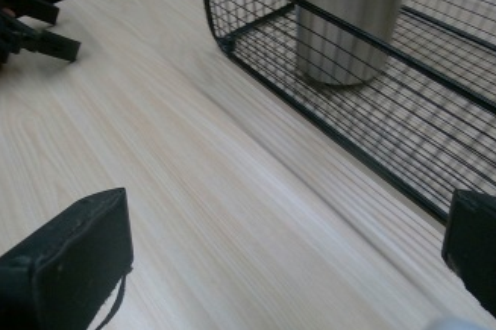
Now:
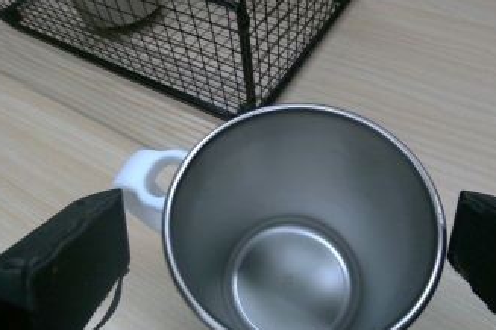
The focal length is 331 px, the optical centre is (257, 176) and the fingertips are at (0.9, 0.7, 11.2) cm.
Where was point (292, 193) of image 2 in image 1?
out of view
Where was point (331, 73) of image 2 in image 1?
out of view
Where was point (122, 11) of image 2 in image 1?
[346, 69]
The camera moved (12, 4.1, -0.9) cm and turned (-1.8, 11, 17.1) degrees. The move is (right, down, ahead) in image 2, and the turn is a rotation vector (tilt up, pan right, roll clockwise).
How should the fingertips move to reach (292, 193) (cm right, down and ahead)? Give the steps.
Match in image 1: out of view, so can't triangulate
Depth ≈ 12.2 cm
Right of the camera = (x − centre x) × depth / focal length = (292 − 257) × 12.2 / 331 = 1.3 cm
Down from the camera = (y − centre y) × depth / focal length = (193 − 176) × 12.2 / 331 = 0.6 cm
From the fingertips = (right, down, depth) − fingertips = (1.3, 0.6, 12.2) − (0.9, 0.7, 11.2) = (0.4, -0.1, 1.0) cm
Between the fingers? maybe
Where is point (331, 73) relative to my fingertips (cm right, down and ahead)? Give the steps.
Match in image 1: out of view, so can't triangulate
Depth ≈ 27.6 cm
Right of the camera = (x − centre x) × depth / focal length = (331 − 257) × 27.6 / 331 = 6.2 cm
Down from the camera = (y − centre y) × depth / focal length = (73 − 176) × 27.6 / 331 = -8.6 cm
From the fingertips = (right, down, depth) − fingertips = (6.2, -8.6, 27.6) − (0.9, 0.7, 11.2) = (5.3, -9.3, 16.4) cm
Between the fingers? no
